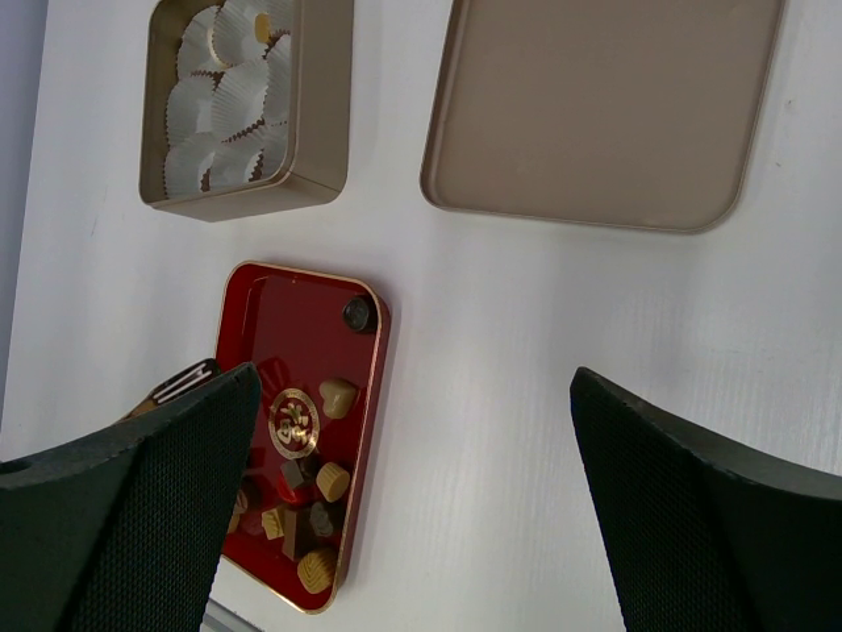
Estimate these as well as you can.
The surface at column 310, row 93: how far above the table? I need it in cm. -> approx. 4.4 centimetres
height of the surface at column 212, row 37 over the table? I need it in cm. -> approx. 3.4 centimetres
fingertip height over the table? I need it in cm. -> approx. 16.8 centimetres
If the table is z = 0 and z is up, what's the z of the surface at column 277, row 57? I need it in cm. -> approx. 3.2 centimetres
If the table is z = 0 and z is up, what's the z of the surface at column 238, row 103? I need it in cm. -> approx. 2.5 centimetres
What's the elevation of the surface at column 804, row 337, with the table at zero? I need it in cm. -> approx. 0.0 centimetres
